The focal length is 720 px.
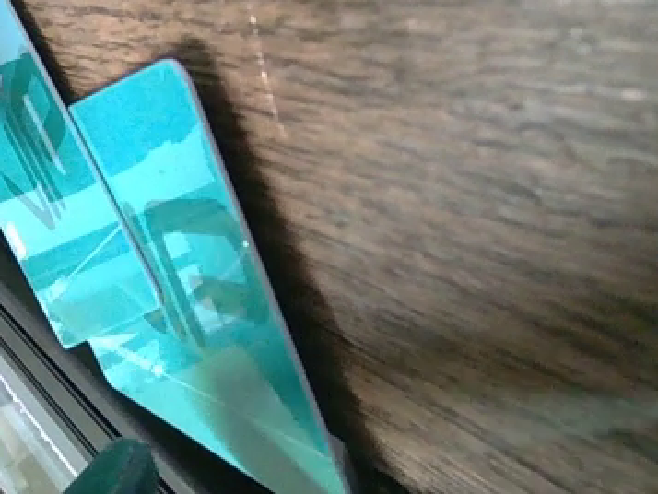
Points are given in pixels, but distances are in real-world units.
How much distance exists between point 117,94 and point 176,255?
0.065 ft

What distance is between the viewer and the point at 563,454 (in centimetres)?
5.5

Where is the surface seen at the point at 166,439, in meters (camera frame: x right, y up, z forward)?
(-0.033, -0.039, 0.143)

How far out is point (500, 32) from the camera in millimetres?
41

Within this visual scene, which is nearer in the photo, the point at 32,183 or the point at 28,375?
the point at 32,183

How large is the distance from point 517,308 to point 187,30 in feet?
0.123

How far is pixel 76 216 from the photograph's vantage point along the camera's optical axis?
10.6 centimetres

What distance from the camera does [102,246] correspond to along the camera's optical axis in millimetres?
103

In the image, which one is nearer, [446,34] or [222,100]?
[446,34]

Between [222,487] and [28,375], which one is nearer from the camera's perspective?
[222,487]

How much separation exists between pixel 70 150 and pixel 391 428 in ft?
0.187

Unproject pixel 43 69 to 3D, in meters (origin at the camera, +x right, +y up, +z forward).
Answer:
(-0.039, 0.024, 0.093)

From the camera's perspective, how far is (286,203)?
0.216 feet

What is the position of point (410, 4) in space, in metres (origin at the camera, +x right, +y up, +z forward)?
(0.005, 0.015, 0.044)

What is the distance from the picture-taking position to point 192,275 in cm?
8.3

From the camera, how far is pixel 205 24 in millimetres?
62

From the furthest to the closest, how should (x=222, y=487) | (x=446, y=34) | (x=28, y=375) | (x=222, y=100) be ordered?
(x=28, y=375)
(x=222, y=487)
(x=222, y=100)
(x=446, y=34)

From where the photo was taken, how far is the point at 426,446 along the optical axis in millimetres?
68

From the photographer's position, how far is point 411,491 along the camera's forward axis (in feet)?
0.255

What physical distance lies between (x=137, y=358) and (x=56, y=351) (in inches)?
2.89

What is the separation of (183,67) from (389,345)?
0.032m

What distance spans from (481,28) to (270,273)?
40mm

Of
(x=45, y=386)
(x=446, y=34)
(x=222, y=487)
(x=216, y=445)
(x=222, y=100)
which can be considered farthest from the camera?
(x=45, y=386)
